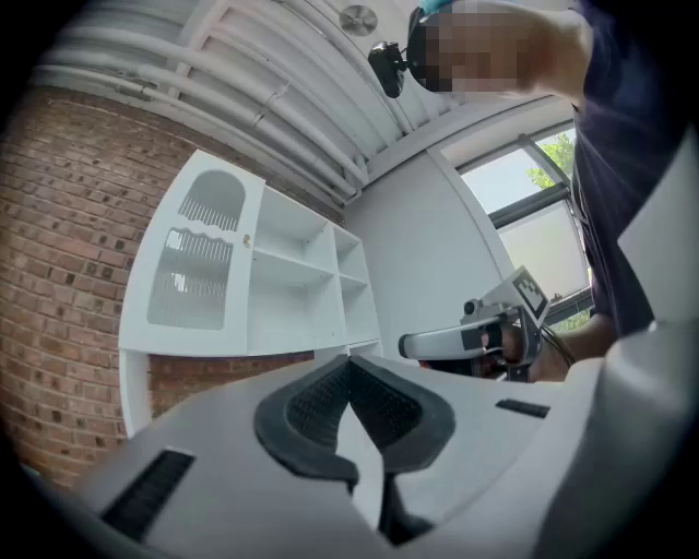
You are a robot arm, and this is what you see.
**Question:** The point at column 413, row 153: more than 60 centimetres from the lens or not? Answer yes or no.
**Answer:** Yes.

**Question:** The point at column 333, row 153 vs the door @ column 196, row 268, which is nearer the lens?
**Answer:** The door @ column 196, row 268.

